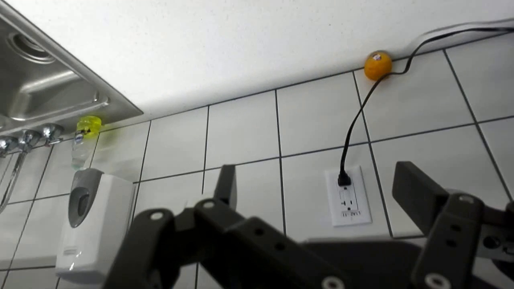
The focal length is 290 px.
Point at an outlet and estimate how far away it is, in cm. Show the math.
Pixel: (349, 196)
Edges: (328, 200), (366, 194)
Size in pixels = sqrt((366 - 328)**2 + (200 - 194)**2) = 38 px
Real size ~ 7.6 cm
Depth = focal length * real size / size in pixels = 290 * 7.6 / 38 = 58.0 cm
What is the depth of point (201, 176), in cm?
74.6
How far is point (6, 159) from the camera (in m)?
1.056
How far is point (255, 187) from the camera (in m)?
0.678
